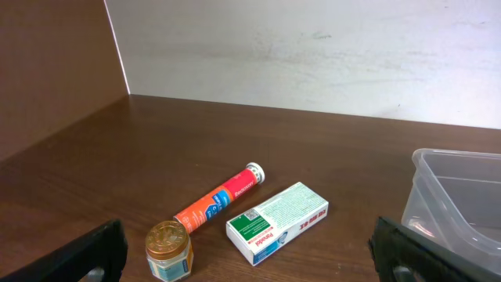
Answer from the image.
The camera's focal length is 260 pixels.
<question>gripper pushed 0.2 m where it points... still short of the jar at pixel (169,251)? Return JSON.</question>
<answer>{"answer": false}</answer>
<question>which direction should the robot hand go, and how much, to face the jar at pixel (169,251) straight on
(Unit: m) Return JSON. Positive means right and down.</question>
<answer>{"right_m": -0.073, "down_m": 0.118}</answer>
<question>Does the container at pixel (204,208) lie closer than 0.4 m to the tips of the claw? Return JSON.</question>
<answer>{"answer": true}</answer>
